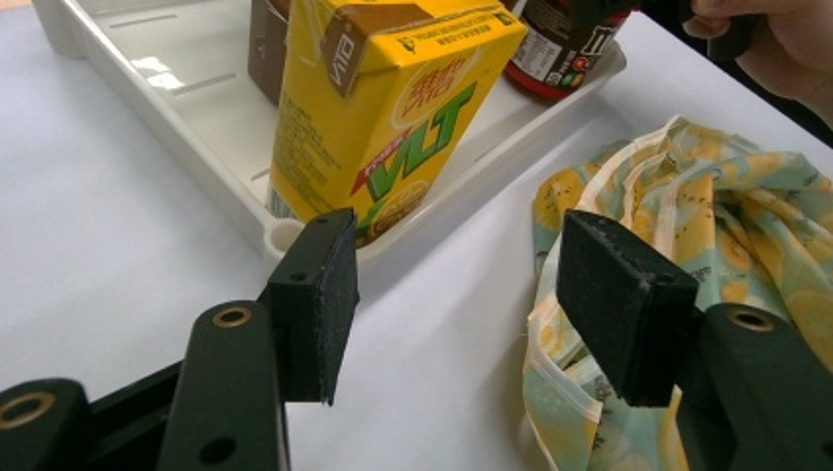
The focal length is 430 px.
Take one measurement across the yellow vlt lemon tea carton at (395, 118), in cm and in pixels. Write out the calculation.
Physical size ≈ 7.1 cm
Opposite edges: (279, 104), (466, 127)
Size in pixels = √((466 − 279)² + (127 − 104)²) = 188 px
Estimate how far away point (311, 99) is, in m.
0.129
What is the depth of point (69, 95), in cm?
19.2
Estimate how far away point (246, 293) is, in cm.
17.1
